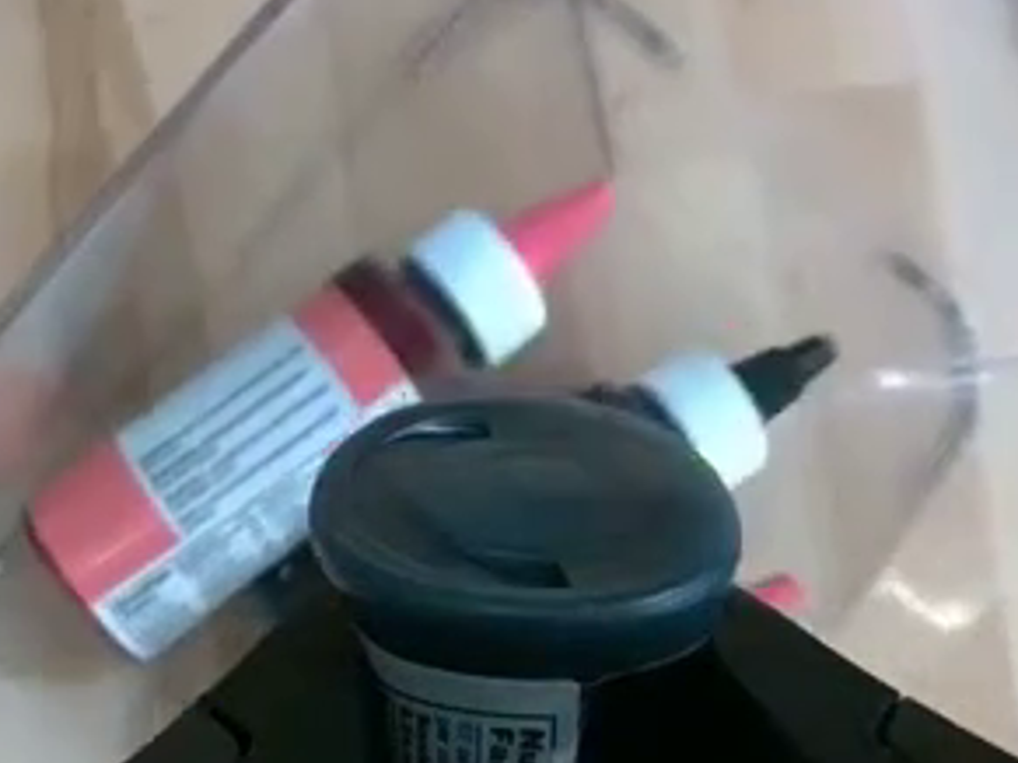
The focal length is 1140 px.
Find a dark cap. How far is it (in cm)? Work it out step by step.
Position in the image: (522, 519)
Opposite edges: (313, 540), (739, 540)
Apparent size = 739 - 313 = 426 px
Physical size ~ 3.1 cm
Depth = focal length * physical size / apparent size = 1140 * 3.1 / 426 = 8.3 cm
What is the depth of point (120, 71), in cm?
22.3
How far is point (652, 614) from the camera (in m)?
0.076
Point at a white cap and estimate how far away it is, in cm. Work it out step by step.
Position in the image: (694, 386)
Opposite edges: (671, 361), (762, 463)
Apparent size = sqrt((762 - 671)**2 + (463 - 361)**2) = 137 px
Physical size ~ 2.6 cm
Depth = focal length * physical size / apparent size = 1140 * 2.6 / 137 = 21.6 cm
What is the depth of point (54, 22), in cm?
22.1
